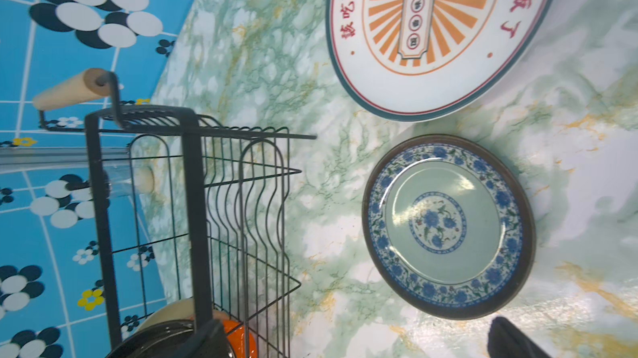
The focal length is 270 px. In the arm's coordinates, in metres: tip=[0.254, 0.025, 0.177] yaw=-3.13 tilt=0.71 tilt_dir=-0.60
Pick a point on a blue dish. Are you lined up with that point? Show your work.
Blue dish: pixel (448, 215)
Where the gripper would land if it went straight down: (466, 227)
Offset right in the image ≈ -0.016 m
Offset up in the image ≈ 0.008 m
Image right, in the arm's axes = (cos(yaw), sin(yaw)) = (cos(-3.13), sin(-3.13)) = (-1.000, -0.012)
Image up, in the arm's axes = (-sin(yaw), cos(yaw)) = (0.012, -1.000)
Move = offset right × image right + offset up × image up = -0.016 × (-1.000, -0.012) + 0.008 × (0.012, -1.000) = (0.016, -0.008) m
Goal = tip + move = (0.254, 0.025) + (0.016, -0.008) = (0.270, 0.017) m
Length of the move = √(0.016² + (-0.008)²) = 0.018 m
Lined up (within 0.02 m)? 0.018 < 0.02, so yes
